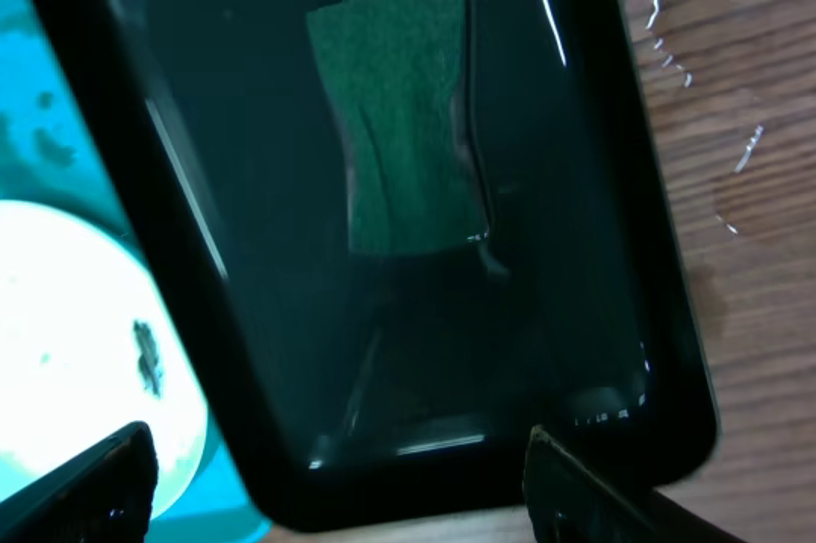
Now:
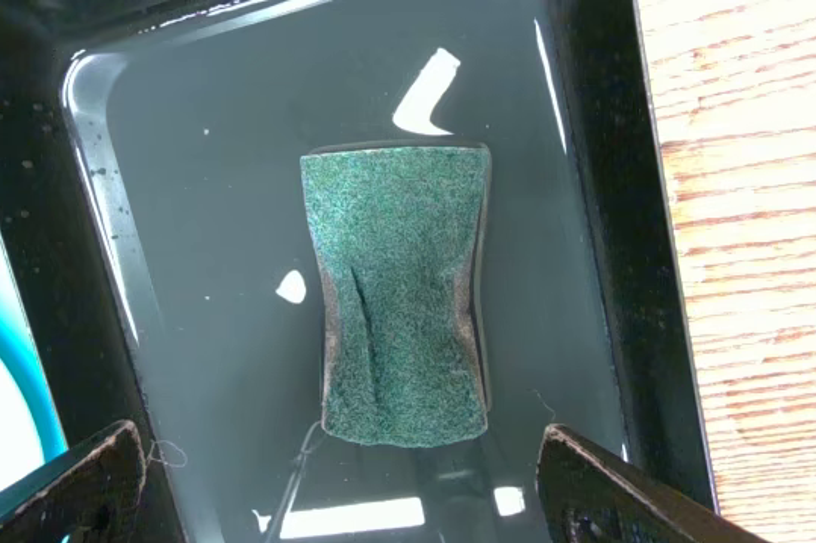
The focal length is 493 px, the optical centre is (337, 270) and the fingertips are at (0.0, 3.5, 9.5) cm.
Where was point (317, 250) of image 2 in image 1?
[329, 95]
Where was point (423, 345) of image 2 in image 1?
[424, 163]
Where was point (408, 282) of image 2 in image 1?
[405, 109]
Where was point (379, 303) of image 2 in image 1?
[384, 132]
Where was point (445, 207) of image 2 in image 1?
[431, 37]
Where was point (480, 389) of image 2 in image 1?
[479, 195]
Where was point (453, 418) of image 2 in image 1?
[456, 222]
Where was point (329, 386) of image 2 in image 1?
[351, 213]
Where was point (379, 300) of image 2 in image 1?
[384, 130]
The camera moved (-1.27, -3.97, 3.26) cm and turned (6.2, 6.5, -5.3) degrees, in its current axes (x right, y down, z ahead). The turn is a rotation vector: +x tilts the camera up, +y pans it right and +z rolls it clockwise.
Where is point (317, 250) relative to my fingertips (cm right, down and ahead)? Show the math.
In image 1: (329, 95)
Lens distortion: small
With the camera's turn undone = (329, 95) rotated by (-6.2, -6.5, 5.3) degrees = (287, 150)
Parallax in y = 150 − 250 = -100 px
Pixels from centre = 150 − 270 = -120 px
Depth = (focal length × move down − pixels from centre × move ahead) / parallax = (493 × (-3.97) − (-120) × 3.26) / (-100) = (-1957.21 − (-391.2)) / (-100) = -1566.01 / (-100) = 15.7 cm
Right of the camera = (x − centre x) × depth / focal length = (317 − 337) × 15.7 / 493 = -0.6 cm
Down from the camera = (y − centre y) × depth / focal length = (250 − 270) × 15.7 / 493 = -0.6 cm
From the fingertips = (right, down, depth) − fingertips = (-0.6, -0.6, 15.7) − (0.0, 3.5, 9.5) = (-0.6, -4.1, 6.2) cm
Would the fingertips close on that exact spot? no
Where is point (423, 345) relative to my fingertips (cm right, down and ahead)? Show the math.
In image 1: (424, 163)
Lens distortion: small
With the camera's turn undone = (424, 163) rotated by (-6.2, -6.5, 5.3) degrees = (373, 225)
Parallax in y = 225 − 345 = -120 px
Pixels from centre = 225 − 270 = -45 px
Depth = (focal length × move down − pixels from centre × move ahead) / parallax = (493 × (-3.97) − (-45) × 3.26) / (-120) = (-1957.21 − (-146.7)) / (-120) = -1810.51 / (-120) = 15.1 cm
Right of the camera = (x − centre x) × depth / focal length = (423 − 337) × 15.1 / 493 = 2.6 cm
Down from the camera = (y − centre y) × depth / focal length = (345 − 270) × 15.1 / 493 = 2.3 cm
From the fingertips = (right, down, depth) − fingertips = (2.6, 2.3, 15.1) − (0.0, 3.5, 9.5) = (2.6, -1.2, 5.6) cm
Would the fingertips close on that exact spot? no
